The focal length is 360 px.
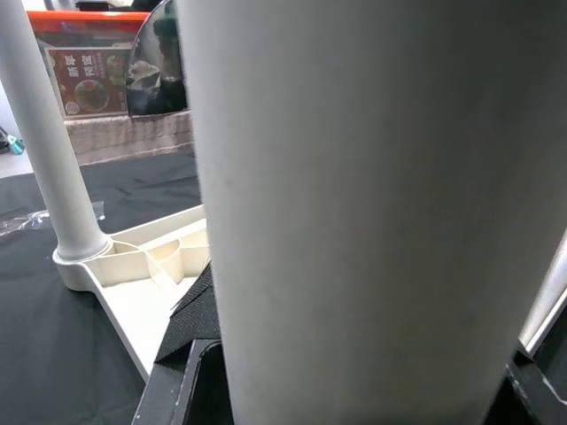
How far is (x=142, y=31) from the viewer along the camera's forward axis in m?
1.022

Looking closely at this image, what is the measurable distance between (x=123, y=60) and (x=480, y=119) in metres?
1.172

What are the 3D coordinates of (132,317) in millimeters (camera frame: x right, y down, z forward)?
(-120, 87, 285)

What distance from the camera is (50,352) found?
285 millimetres

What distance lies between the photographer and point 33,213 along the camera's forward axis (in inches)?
19.28

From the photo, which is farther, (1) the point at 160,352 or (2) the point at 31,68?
(2) the point at 31,68

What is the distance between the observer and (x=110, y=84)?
1034 mm

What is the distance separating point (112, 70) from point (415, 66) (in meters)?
1.169

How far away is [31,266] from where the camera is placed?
38.7 centimetres

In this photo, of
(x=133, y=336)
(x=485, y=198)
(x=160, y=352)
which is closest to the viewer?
(x=485, y=198)

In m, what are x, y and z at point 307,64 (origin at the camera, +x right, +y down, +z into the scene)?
(0.003, -0.016, 0.039)

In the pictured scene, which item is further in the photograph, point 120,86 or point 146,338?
point 120,86

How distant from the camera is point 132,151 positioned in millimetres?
1098

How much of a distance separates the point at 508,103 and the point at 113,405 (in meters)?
0.287

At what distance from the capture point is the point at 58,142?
0.993 ft

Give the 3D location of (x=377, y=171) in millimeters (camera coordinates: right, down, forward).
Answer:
(11, -4, 41)

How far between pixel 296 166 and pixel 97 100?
1173mm

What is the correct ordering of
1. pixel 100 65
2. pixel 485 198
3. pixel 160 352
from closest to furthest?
1. pixel 485 198
2. pixel 160 352
3. pixel 100 65

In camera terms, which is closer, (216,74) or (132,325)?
(216,74)

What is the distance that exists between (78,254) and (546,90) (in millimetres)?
373

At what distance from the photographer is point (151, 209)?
48.9 cm

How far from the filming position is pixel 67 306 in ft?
1.087

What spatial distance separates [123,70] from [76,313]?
908 millimetres
